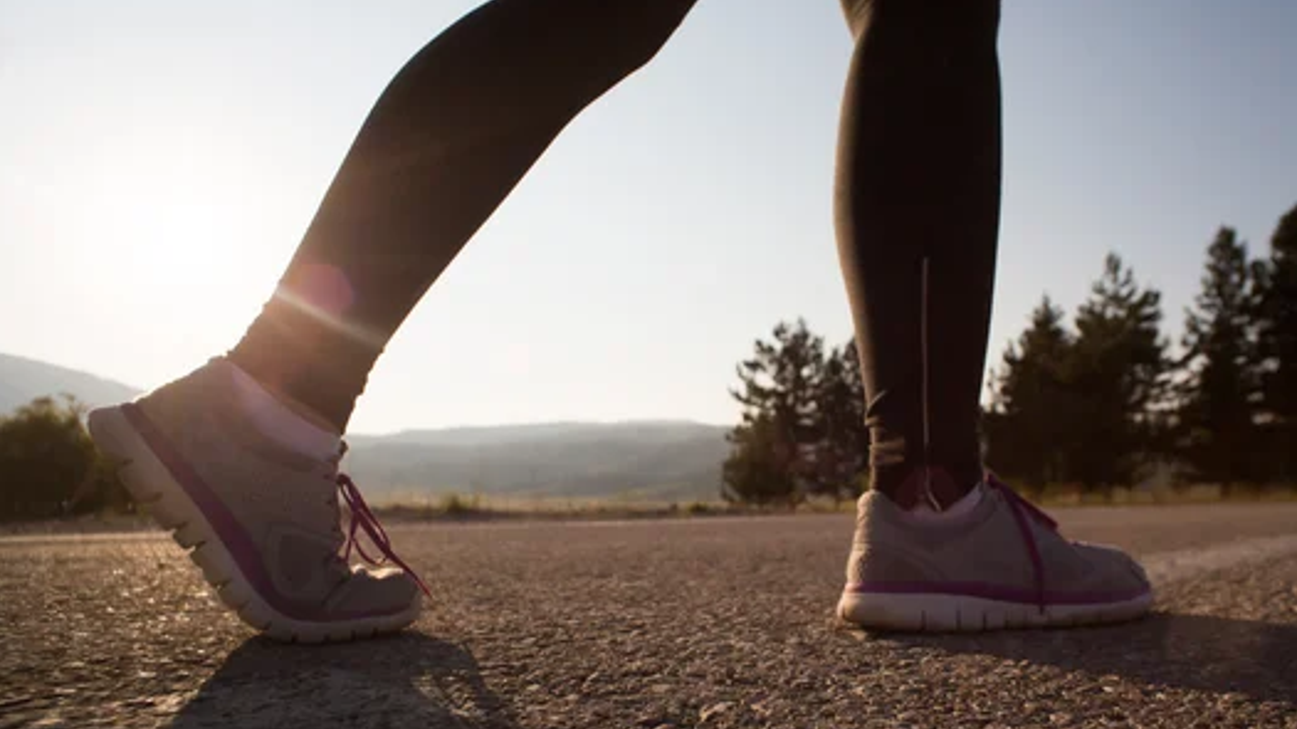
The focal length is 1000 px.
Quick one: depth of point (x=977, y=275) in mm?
882 millimetres

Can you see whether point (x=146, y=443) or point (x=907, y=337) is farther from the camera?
point (x=907, y=337)

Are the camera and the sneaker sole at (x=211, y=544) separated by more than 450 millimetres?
yes

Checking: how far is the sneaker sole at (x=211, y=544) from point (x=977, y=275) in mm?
653 millimetres

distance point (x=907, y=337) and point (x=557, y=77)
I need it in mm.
360 millimetres

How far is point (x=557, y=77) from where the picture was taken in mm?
787 millimetres

